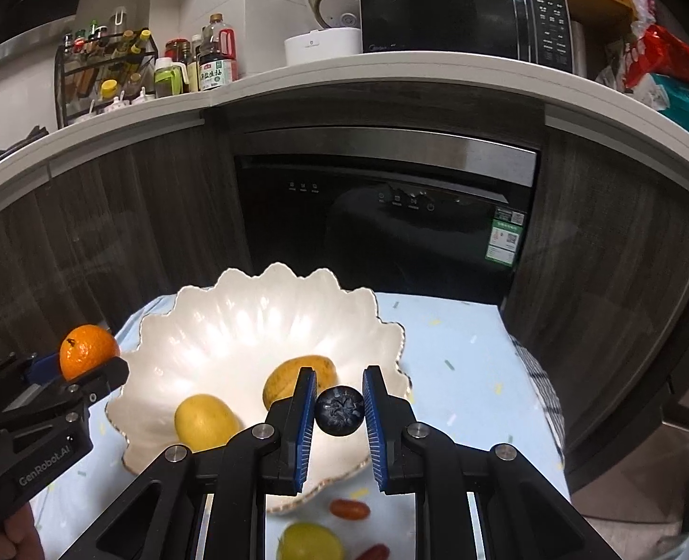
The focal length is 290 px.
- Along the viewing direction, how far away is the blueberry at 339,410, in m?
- ~0.104 m
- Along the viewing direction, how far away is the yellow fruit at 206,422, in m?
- ~0.189 m
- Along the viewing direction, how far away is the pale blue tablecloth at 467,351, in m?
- ~0.312 m
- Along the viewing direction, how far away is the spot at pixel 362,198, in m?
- ~0.480 m
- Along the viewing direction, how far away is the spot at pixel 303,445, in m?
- ~0.071 m
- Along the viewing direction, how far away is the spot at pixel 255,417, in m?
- ~0.247 m
